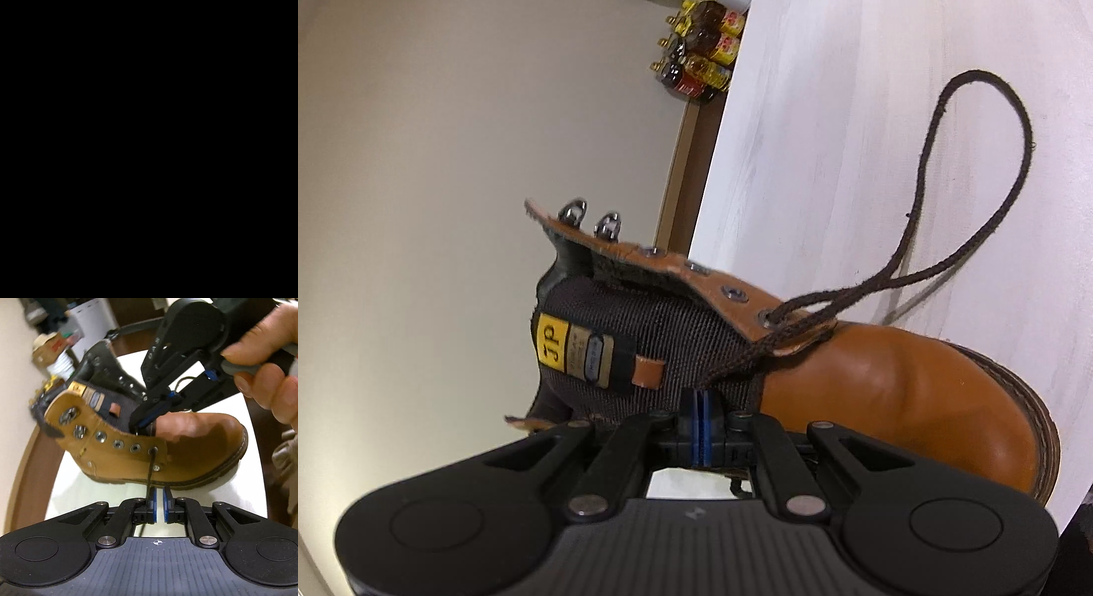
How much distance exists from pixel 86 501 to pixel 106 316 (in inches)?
142.20

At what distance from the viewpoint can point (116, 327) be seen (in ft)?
9.670

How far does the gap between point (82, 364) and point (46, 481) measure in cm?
138.5

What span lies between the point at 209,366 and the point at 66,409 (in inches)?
5.54

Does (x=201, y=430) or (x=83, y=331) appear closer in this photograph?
(x=201, y=430)

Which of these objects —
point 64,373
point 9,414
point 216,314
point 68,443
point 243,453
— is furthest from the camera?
point 64,373

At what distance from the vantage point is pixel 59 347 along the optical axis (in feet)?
5.287

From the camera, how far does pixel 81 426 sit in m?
0.172

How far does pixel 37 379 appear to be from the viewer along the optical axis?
1.655 meters

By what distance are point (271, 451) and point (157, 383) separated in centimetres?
106.4

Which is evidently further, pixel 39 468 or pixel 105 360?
pixel 39 468

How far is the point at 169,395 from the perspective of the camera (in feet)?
0.593

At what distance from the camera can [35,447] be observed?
5.173 feet

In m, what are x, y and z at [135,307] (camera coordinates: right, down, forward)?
(-0.305, -2.782, 2.605)

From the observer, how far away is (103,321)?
249.7 centimetres

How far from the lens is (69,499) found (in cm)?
31.1

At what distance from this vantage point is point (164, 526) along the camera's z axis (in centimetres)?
23.8

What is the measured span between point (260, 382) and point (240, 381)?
0.062 ft

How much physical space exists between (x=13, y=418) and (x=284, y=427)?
2.410 m

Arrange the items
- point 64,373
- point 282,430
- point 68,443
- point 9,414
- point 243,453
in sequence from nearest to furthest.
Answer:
point 68,443
point 243,453
point 282,430
point 9,414
point 64,373

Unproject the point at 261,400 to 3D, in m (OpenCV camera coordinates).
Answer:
(0.083, -0.035, 0.105)

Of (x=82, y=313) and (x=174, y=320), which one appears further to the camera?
(x=82, y=313)

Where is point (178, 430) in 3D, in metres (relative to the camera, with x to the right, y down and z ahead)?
(0.041, -0.023, 0.235)
